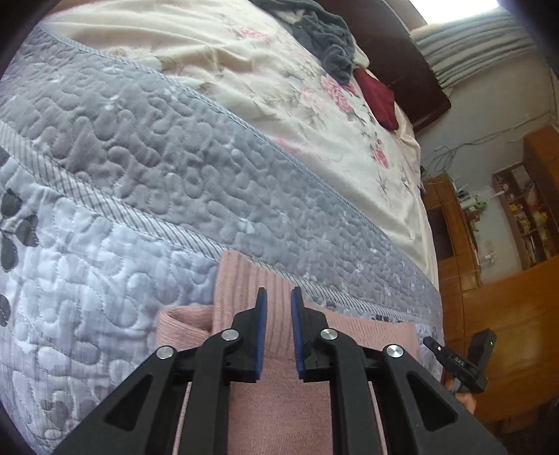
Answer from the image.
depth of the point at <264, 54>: 12.4 in
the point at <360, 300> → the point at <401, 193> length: 19.7 in
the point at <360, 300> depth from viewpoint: 12.3 in
